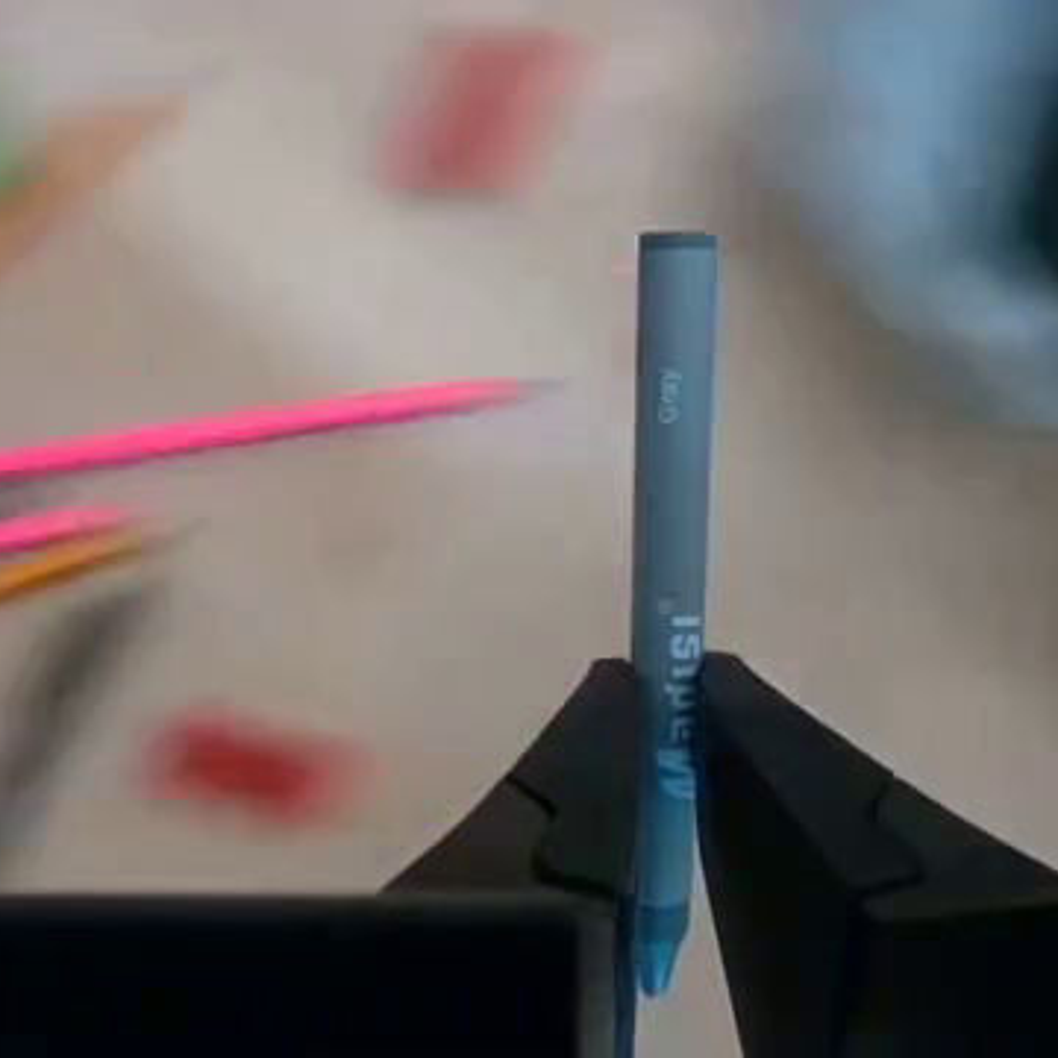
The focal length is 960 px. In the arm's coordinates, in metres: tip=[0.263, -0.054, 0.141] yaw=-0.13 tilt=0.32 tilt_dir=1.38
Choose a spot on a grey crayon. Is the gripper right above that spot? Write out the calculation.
Grey crayon: pixel (671, 442)
Spot straight below the gripper: (595, 581)
Error right in the picture ≈ -0.001 m
Error up in the picture ≈ 0.028 m
Picture right, in the arm's axes = (cos(yaw), sin(yaw)) = (cos(-0.13), sin(-0.13)) = (0.992, -0.130)
Picture up, in the arm's axes = (-sin(yaw), cos(yaw)) = (0.130, 0.992)
Move = error right · picture right + error up · picture up = -0.001 · (0.992, -0.130) + 0.028 · (0.130, 0.992) = (0.003, 0.028) m
Goal = tip + move = (0.263, -0.054) + (0.003, 0.028) = (0.266, -0.026) m
Distance to move = √(0.003² + 0.028²) = 0.028 m
Lined up (within 0.02 m)? 0.028 ≥ 0.02, so no
